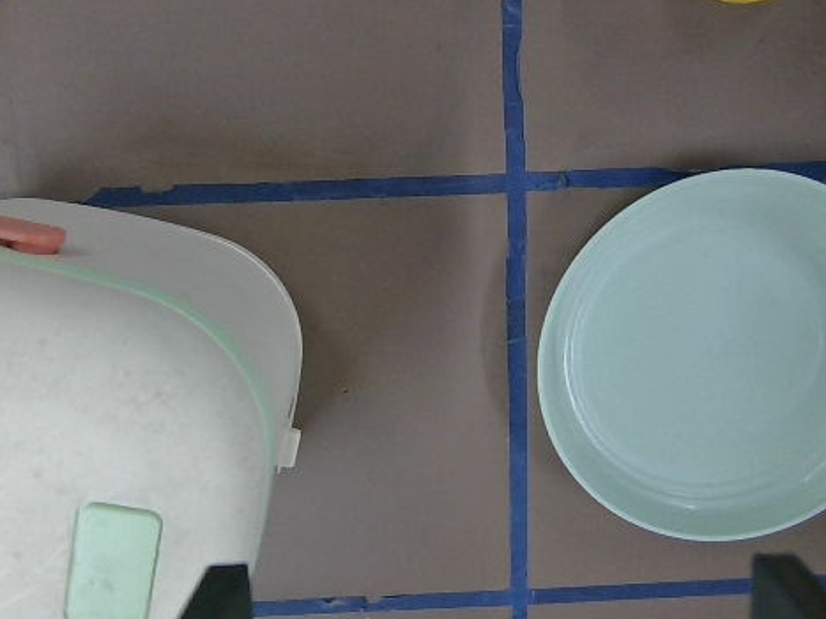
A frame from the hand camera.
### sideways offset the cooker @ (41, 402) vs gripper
0.131m left

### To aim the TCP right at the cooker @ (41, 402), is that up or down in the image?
up

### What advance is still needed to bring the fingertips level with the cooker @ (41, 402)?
about 0.089m

